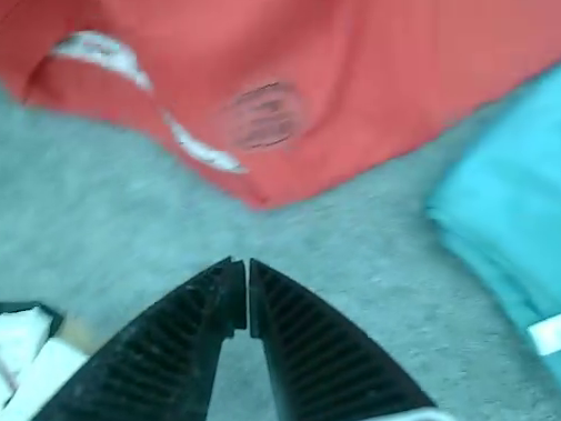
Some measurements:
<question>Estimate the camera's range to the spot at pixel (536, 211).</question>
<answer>approx. 18.9 cm</answer>
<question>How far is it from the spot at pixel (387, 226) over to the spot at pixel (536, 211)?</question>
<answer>approx. 5.8 cm</answer>
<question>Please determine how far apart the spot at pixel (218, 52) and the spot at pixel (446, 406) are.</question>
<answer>approx. 20.9 cm</answer>
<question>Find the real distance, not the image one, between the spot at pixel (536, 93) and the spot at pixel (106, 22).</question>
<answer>approx. 16.0 cm</answer>
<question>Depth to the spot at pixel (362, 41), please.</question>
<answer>approx. 18.8 cm</answer>
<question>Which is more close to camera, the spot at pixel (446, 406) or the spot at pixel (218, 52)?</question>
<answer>the spot at pixel (218, 52)</answer>
